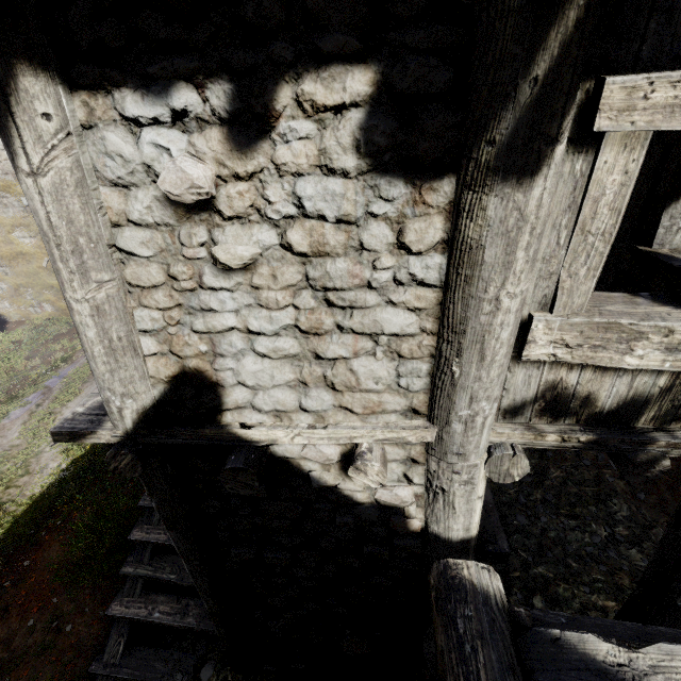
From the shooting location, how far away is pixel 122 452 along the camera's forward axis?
274cm

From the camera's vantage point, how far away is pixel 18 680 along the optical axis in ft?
18.5

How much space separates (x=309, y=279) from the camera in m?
2.17

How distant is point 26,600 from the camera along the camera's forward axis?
21.8 ft

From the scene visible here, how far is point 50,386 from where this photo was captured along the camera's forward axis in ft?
39.9

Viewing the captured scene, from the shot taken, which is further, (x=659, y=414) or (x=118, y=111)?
(x=659, y=414)

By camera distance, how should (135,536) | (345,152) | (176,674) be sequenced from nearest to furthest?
(345,152) → (176,674) → (135,536)

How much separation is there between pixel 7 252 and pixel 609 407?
21675 millimetres

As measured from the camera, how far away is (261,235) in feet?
6.85

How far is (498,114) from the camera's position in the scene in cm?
154

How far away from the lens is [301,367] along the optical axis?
2469 millimetres

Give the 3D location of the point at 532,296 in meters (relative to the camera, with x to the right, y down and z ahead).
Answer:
(1.22, -0.28, 2.17)

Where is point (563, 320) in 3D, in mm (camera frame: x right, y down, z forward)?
(1381, -122, 2109)

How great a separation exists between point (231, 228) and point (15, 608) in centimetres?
922

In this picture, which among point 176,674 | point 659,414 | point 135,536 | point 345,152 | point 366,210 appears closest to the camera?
point 345,152

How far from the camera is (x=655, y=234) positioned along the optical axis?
332 centimetres

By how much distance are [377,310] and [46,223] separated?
2.05m

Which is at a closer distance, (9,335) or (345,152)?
(345,152)

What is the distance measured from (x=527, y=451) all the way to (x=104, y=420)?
7528 millimetres

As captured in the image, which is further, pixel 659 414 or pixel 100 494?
pixel 100 494

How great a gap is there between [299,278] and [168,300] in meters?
0.95

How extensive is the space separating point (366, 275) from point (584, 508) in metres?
6.59

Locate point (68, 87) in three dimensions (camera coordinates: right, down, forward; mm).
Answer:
(-1458, -1355, 1826)
